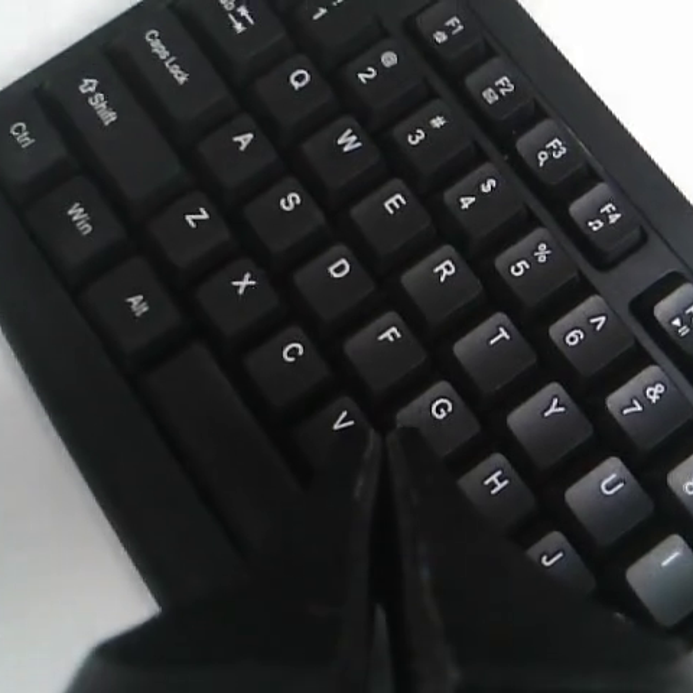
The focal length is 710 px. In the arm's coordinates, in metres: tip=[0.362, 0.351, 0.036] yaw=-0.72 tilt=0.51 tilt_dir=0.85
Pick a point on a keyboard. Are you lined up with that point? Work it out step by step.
Keyboard: at (347, 275)
Where the gripper would land: (378, 499)
Error right in the picture: about -0.007 m
Error up in the picture: about 0.048 m
Picture right, in the arm's axes = (cos(yaw), sin(yaw)) = (cos(-0.72), sin(-0.72)) = (0.752, -0.659)
Picture up, in the arm's axes = (-sin(yaw), cos(yaw)) = (0.659, 0.752)
Move = error right * picture right + error up * picture up = -0.007 * (0.752, -0.659) + 0.048 * (0.659, 0.752) = (0.026, 0.041) m
New position = tip + move = (0.362, 0.351) + (0.026, 0.041) = (0.388, 0.392) m
Distance to move = sqrt(0.026^2 + 0.041^2) = 0.049 m
Lined up (within 0.02 m)? 0.049 >= 0.02, so no
